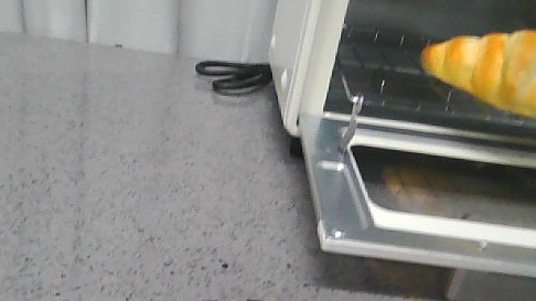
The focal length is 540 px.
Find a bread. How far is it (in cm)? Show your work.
Location: (532, 75)
Edge pixels: (499, 107), (518, 30)
Apparent size = sqrt((518 - 499)**2 + (107 - 30)**2) = 79 px
Physical size ~ 5.4 cm
Depth = focal length * physical size / apparent size = 540 * 5.4 / 79 = 36.9 cm
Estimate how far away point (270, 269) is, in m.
0.30
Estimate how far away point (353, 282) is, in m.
0.30
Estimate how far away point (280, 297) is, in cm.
28.6
